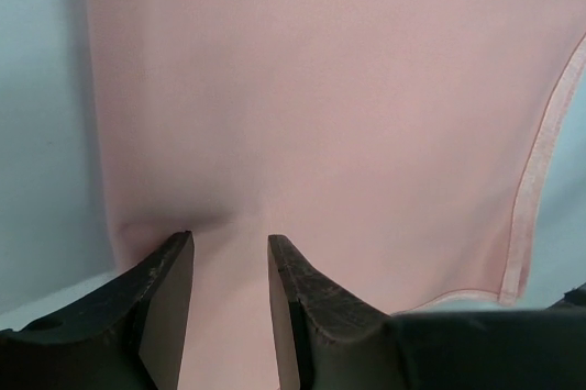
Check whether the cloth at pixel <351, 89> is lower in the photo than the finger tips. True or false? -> False
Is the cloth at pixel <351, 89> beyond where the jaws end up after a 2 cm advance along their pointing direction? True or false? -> True
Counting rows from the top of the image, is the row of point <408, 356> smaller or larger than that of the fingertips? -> Larger
